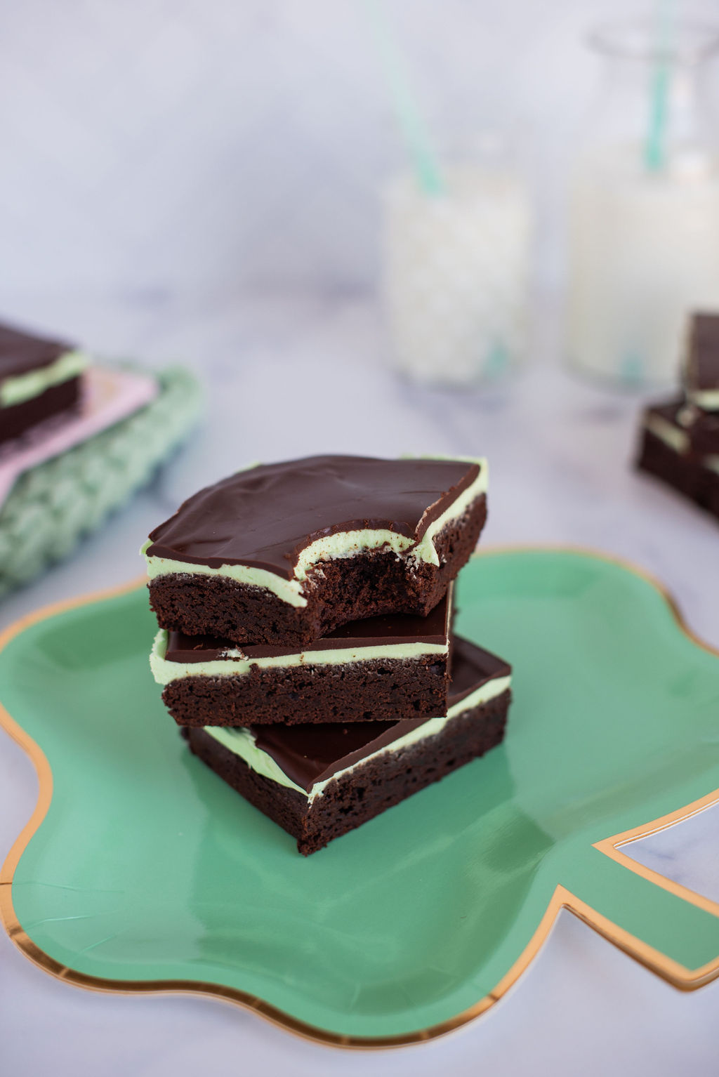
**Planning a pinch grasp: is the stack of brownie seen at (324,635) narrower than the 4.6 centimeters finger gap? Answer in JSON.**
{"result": false}

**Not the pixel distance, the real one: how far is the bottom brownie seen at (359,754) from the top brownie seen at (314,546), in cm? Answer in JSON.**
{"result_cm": 4.6}

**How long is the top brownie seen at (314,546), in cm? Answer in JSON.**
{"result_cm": 7.3}

